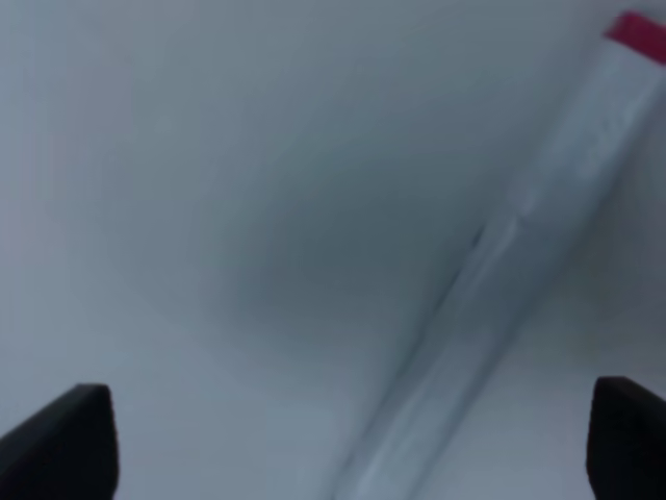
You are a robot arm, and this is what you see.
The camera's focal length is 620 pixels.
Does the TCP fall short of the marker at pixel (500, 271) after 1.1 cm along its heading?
Yes.
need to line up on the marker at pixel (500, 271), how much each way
You'd go 3.1 cm right and 2.0 cm up.
